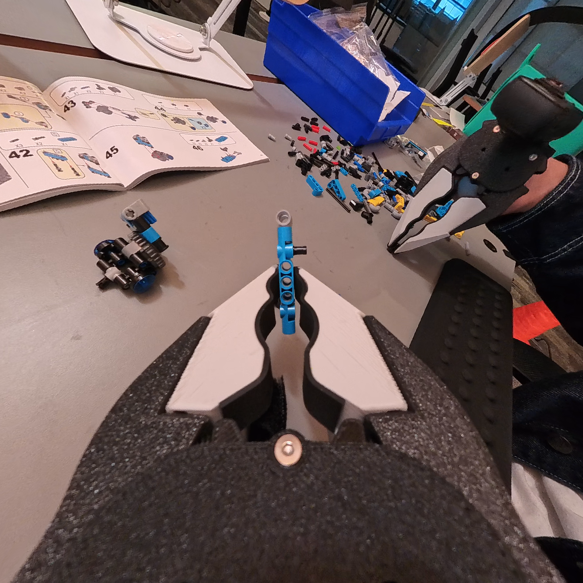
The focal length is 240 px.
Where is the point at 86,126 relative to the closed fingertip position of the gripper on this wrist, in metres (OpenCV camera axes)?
(-0.180, -0.130, 0.062)

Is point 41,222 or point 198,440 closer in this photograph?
point 198,440

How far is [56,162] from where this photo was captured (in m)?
0.180

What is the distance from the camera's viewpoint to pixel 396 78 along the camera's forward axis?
490 millimetres

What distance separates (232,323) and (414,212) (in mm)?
287

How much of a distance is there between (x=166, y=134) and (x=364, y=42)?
47.2 cm

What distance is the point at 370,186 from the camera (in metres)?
0.399

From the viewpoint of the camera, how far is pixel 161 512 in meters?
0.043

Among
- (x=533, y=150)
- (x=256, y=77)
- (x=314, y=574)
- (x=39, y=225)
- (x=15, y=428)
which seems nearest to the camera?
(x=314, y=574)

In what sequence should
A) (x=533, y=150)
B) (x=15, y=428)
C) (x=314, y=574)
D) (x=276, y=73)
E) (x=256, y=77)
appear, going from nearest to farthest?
(x=314, y=574) → (x=15, y=428) → (x=533, y=150) → (x=256, y=77) → (x=276, y=73)

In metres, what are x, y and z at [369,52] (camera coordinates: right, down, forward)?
(0.151, -0.466, 0.478)

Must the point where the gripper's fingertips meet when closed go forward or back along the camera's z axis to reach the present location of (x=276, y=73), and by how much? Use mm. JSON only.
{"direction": "forward", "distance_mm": 339}

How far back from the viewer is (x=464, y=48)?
231.3 centimetres

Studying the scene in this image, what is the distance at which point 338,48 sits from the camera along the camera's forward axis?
40.0cm

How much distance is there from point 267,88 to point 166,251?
42.8 cm

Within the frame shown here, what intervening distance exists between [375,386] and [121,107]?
1.055ft

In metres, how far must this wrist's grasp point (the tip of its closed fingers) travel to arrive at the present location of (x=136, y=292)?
0.108

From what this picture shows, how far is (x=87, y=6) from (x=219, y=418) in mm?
556

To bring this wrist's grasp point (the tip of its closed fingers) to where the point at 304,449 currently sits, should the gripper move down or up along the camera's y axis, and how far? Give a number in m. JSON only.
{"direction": "down", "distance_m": 0.048}

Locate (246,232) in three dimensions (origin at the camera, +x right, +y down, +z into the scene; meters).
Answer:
(-0.044, -0.058, 0.240)

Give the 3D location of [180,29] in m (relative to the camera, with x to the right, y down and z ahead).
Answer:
(-0.185, -0.437, 0.409)

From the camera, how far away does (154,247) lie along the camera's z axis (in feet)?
0.531

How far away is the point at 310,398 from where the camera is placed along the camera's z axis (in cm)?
7.6

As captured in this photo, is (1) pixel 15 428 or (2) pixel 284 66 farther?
(2) pixel 284 66

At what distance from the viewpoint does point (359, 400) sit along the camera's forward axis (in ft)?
0.215

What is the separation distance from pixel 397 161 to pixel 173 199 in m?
0.497

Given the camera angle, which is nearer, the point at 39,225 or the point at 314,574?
the point at 314,574
